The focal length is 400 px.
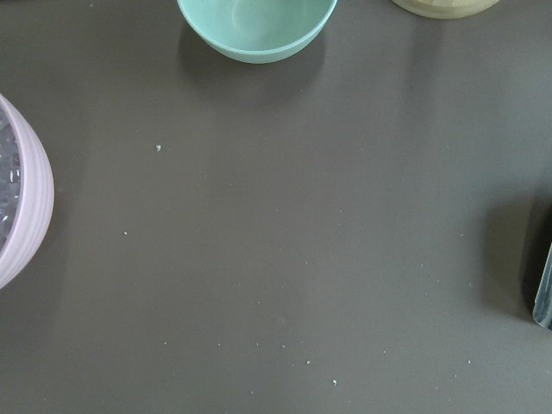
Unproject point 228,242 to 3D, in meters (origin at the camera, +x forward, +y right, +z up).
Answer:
(0.352, -0.042, -0.033)

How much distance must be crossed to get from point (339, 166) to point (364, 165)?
22 millimetres

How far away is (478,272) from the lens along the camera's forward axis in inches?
13.44

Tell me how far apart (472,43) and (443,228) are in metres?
0.173

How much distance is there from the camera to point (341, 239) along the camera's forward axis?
34.9 centimetres

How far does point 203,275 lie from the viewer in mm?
349

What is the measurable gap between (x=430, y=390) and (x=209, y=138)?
0.289 meters

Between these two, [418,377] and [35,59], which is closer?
[418,377]

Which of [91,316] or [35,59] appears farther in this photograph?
[35,59]

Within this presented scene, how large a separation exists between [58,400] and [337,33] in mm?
410

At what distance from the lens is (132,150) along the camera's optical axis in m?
0.364

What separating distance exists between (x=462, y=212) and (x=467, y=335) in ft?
0.341

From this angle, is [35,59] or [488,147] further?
[35,59]

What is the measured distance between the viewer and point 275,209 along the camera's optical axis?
35.4 cm

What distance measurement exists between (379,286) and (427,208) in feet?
0.264

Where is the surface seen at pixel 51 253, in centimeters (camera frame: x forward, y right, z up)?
(35.6, -20.2, -4.2)

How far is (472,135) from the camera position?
355 mm

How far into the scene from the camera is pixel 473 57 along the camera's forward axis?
0.363 meters

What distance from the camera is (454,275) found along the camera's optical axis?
342 mm

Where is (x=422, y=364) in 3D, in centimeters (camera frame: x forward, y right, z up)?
(33.4, 12.2, -13.3)

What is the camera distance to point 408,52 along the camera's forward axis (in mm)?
366
